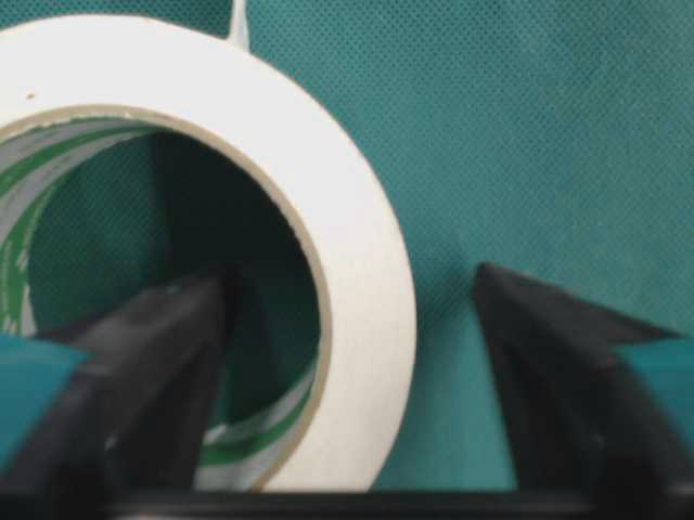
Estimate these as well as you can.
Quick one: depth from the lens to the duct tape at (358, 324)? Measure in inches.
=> 4.8 in
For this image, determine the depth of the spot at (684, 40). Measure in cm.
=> 16.2 cm
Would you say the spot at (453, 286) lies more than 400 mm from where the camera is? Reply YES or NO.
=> NO
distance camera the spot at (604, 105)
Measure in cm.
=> 16.4 cm
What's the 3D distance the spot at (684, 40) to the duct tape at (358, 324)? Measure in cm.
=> 10.9 cm
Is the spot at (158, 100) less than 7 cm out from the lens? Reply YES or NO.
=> NO
